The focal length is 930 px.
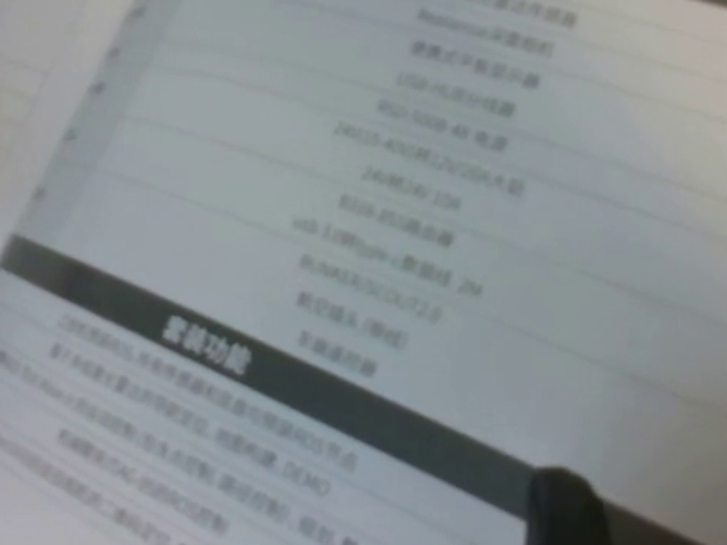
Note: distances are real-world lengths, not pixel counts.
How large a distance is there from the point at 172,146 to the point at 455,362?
73mm

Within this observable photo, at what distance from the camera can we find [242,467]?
15.6 centimetres

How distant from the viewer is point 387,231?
0.161 meters

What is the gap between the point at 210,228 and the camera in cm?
17.2

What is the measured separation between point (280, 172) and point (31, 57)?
0.391ft

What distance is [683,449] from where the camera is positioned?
138 mm

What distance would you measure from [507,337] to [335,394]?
30 mm

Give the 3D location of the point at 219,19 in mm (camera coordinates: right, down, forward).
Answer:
(-29, -51, 189)

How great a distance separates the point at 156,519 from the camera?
0.520 ft

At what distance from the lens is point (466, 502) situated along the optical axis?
143mm

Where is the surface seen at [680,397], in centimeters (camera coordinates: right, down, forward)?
(4.8, 1.9, 14.0)

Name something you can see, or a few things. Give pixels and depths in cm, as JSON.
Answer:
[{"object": "page", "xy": [398, 205], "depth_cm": 16.1}]

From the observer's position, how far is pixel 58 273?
0.603ft

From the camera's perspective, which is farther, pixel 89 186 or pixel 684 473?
pixel 89 186

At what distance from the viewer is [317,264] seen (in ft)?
0.534

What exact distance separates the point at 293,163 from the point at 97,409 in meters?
0.057
